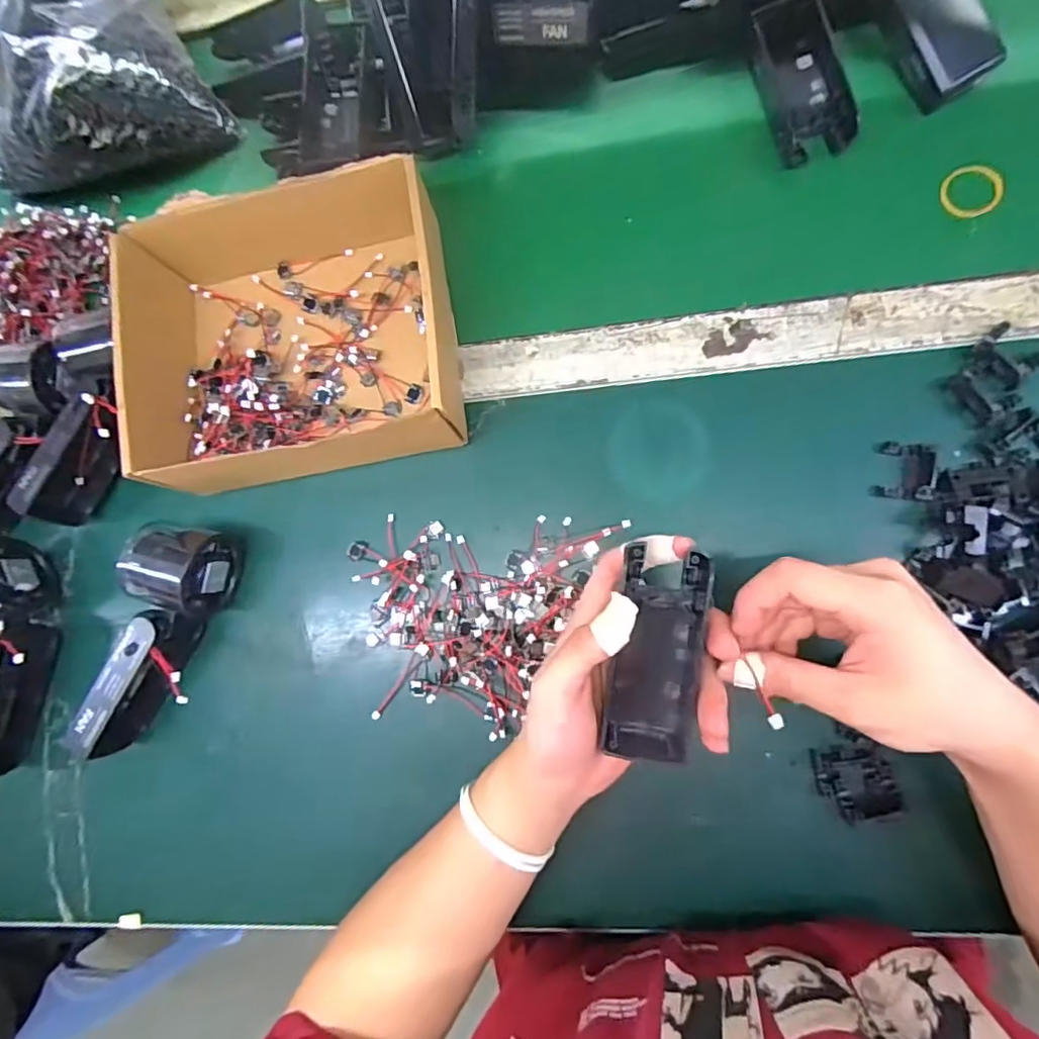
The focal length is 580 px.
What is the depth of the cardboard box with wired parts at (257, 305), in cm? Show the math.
Opposite edges: (112, 361), (450, 296)
True span ≈ 23.7 cm
Span in pixels = sqrt((450 - 112)^2 + (361 - 296)^2) = 344 px
Depth = focal length * true span / span in pixels = 580 * 23.7 / 344 = 40.0 cm
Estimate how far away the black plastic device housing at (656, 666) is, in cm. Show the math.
Opposite edges: (647, 544), (618, 758)
True span ≈ 11.2 cm
Span in pixels = sqrt((647 - 618)^2 + (758 - 544)^2) = 216 px
Depth = focal length * true span / span in pixels = 580 * 11.2 / 216 = 30.1 cm
